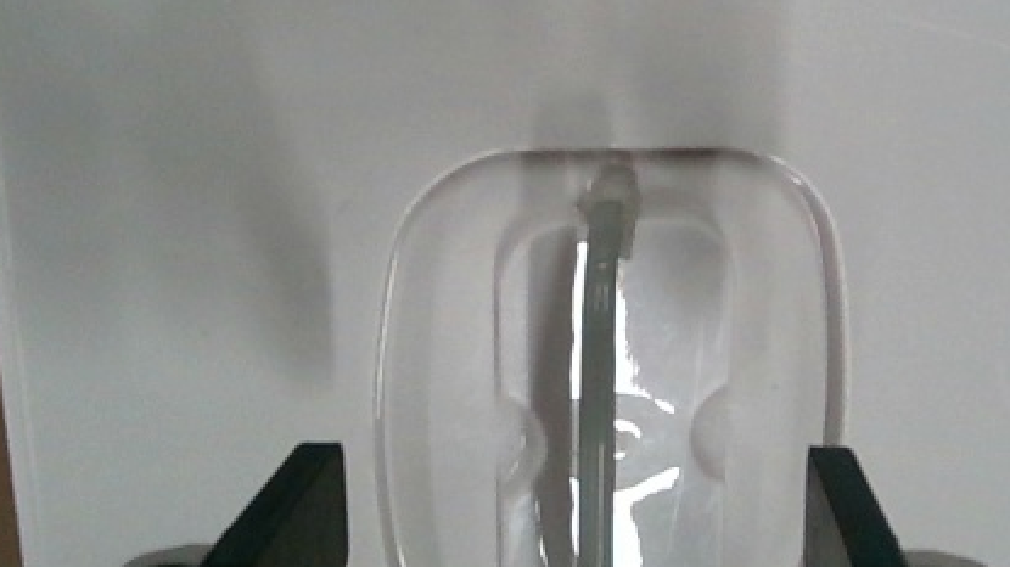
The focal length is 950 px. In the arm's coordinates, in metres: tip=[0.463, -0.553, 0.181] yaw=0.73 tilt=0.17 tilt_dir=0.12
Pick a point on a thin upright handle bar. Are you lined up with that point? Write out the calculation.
Thin upright handle bar: at (602, 436)
Going straight down, the gripper lands at: (561, 422)
Error right in the image ≈ 0.009 m
Error up in the image ≈ -0.004 m
Image right, in the arm's axes = (cos(yaw), sin(yaw)) = (cos(0.73), sin(0.73)) = (0.745, 0.667)
Image up, in the arm's axes = (-sin(yaw), cos(yaw)) = (-0.667, 0.745)
Move = error right × image right + error up × image up = 0.009 × (0.745, 0.667) + (-0.004) × (-0.667, 0.745) = (0.009, 0.003) m
Target = tip + move = (0.463, -0.553) + (0.009, 0.003) = (0.472, -0.550) m
Distance to move = √(0.009² + 0.003²) = 0.009 m
Lined up (within 0.02 m)? 0.009 < 0.02, so yes
